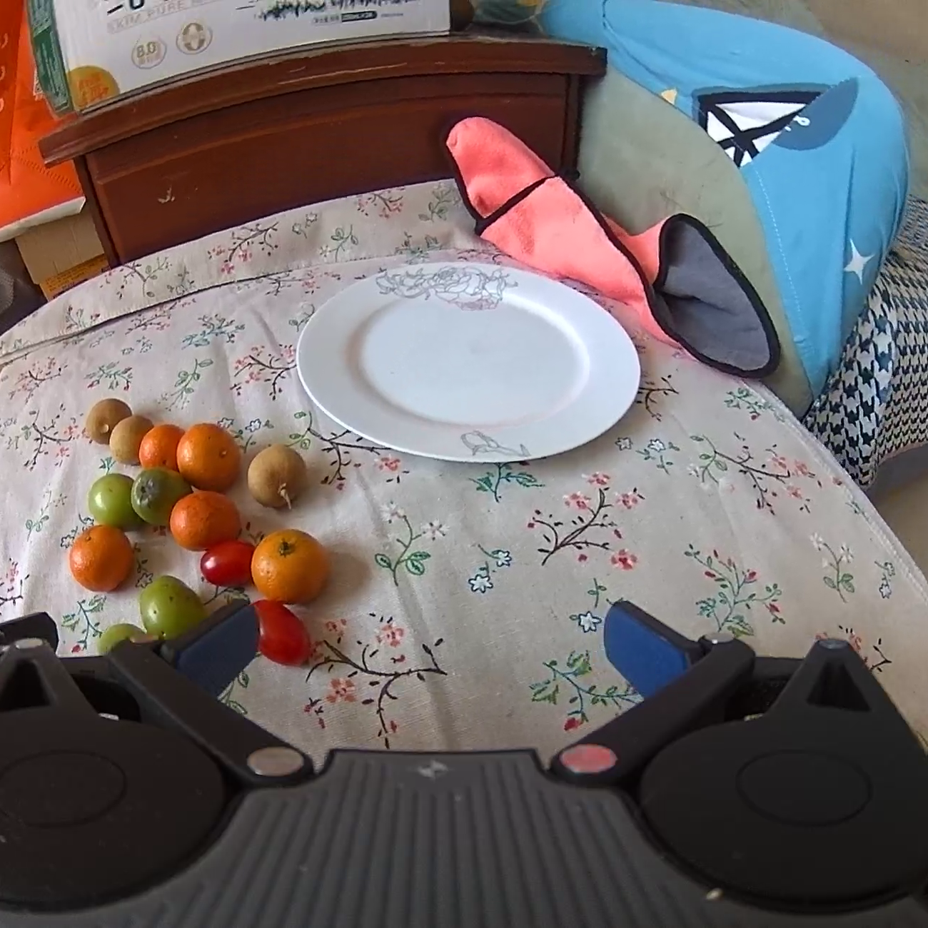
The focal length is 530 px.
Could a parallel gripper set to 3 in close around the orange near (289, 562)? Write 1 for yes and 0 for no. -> 1
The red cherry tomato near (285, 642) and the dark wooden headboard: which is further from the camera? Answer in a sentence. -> Between the red cherry tomato near (285, 642) and the dark wooden headboard, the greater distance from the camera belongs to the dark wooden headboard.
